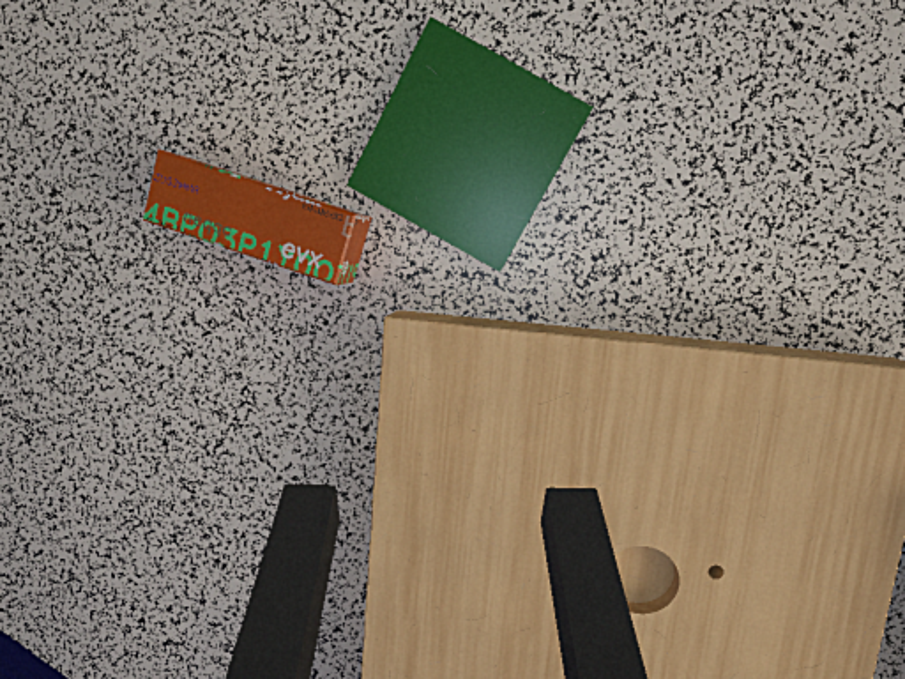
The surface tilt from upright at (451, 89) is 90°.
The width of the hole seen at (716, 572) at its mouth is 0.2 inches.
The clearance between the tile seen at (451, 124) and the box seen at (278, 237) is 0.2 inches.
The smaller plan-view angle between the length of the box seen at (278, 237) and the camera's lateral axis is 18°.
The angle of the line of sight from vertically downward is 11°.
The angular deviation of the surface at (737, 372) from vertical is 90°.
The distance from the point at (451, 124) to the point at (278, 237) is 2.6 inches.
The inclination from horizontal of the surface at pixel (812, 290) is 0°.
